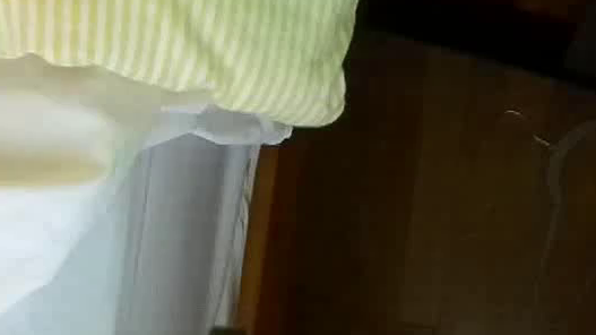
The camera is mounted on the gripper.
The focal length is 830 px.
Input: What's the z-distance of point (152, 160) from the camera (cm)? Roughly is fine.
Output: 52
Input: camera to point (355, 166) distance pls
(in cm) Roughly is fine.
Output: 122
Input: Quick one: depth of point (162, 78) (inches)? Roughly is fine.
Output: 18
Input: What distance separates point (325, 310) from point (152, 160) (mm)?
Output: 756
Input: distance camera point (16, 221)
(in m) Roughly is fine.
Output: 0.43
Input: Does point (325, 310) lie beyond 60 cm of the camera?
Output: yep
